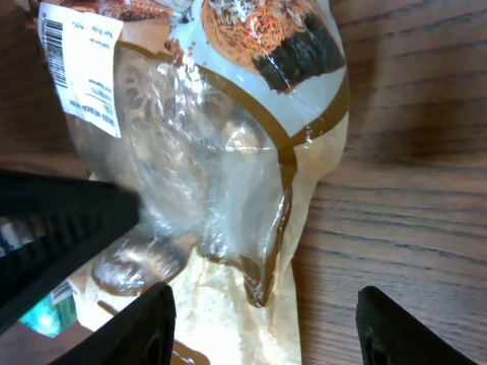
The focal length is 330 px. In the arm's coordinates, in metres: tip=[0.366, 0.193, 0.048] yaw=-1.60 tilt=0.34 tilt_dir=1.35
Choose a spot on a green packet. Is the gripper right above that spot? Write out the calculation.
Green packet: pixel (50, 317)
Where the gripper would land: (316, 219)
Offset right in the picture ≈ -0.141 m
Offset up in the picture ≈ -0.071 m
Picture right, in the arm's axes = (cos(yaw), sin(yaw)) = (cos(-1.60), sin(-1.60)) = (-0.029, -1.000)
Picture up, in the arm's axes = (-sin(yaw), cos(yaw)) = (1.000, -0.029)
Move = offset right × picture right + offset up × picture up = -0.141 × (-0.029, -1.000) + (-0.071) × (1.000, -0.029) = (-0.067, 0.143) m
Target = tip + move = (0.366, 0.193) + (-0.067, 0.143) = (0.299, 0.336) m
Length of the move = √((-0.067)² + 0.143²) = 0.158 m
Lined up (within 0.02 m)? 0.158 ≥ 0.02, so no
